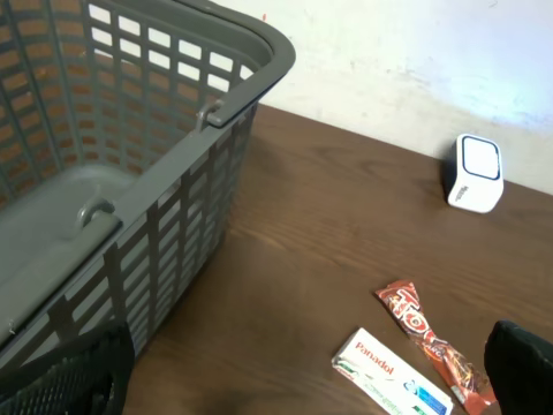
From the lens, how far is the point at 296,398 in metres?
0.388

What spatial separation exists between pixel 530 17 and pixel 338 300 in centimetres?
52.4

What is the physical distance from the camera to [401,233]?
1.892 feet

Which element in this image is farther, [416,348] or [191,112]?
[416,348]

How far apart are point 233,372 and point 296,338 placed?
0.265 ft

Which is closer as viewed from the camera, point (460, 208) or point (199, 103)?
point (199, 103)

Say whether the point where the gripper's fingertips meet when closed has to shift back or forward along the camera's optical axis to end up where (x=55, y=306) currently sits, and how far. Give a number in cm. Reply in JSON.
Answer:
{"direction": "forward", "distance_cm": 8.5}

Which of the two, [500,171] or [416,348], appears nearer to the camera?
[416,348]

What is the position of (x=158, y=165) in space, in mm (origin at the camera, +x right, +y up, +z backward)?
(-63, 23, -206)

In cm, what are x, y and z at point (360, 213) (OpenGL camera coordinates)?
(13.5, -1.0, -59.3)

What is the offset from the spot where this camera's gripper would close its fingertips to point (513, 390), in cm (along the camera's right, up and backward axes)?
(4.7, -0.8, 1.5)

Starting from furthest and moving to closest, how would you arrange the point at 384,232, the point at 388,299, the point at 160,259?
the point at 384,232 > the point at 388,299 > the point at 160,259

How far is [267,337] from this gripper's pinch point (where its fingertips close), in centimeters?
35.3

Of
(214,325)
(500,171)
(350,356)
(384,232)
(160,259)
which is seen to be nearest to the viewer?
(160,259)

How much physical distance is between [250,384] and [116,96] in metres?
0.354

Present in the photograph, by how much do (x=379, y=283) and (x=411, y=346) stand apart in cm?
9.2

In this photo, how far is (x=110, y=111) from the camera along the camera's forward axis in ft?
1.525

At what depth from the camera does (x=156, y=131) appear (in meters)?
0.456

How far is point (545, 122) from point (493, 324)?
1.310ft

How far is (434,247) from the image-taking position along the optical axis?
1.865 ft

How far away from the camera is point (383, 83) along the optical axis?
679mm

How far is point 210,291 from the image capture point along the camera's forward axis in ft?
1.507

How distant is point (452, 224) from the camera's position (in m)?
0.611

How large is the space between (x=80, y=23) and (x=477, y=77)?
598 mm

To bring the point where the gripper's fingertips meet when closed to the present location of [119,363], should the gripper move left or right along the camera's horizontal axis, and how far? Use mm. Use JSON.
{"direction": "left", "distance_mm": 46}

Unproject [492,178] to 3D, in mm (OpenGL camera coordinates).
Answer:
(371, 51, -611)

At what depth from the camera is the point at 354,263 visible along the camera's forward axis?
0.522 m
